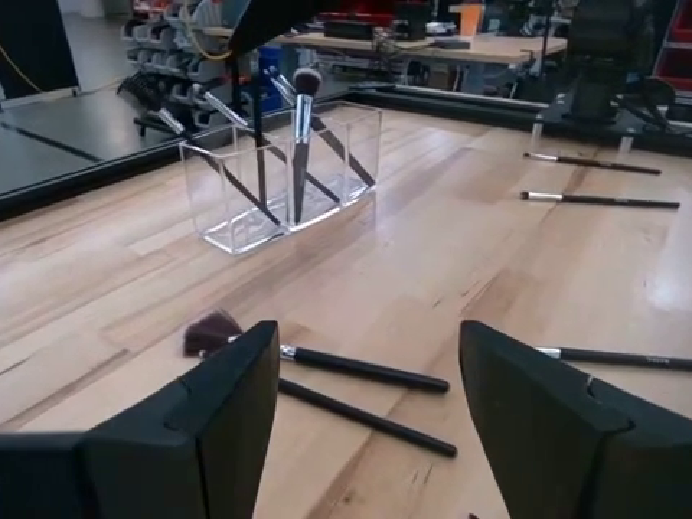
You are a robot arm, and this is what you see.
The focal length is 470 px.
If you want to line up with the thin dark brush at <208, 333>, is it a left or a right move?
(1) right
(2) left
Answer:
2
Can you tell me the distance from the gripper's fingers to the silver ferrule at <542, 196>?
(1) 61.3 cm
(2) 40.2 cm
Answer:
2
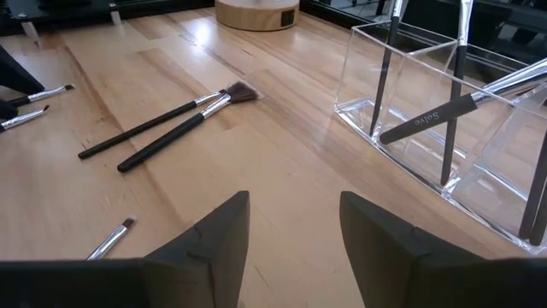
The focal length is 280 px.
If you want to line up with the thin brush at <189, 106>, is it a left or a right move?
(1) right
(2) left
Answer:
2
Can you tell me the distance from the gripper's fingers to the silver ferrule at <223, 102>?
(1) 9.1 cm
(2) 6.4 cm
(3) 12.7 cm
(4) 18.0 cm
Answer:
4
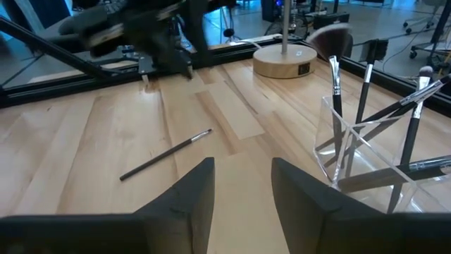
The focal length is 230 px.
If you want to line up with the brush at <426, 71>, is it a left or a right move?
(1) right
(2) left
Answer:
1
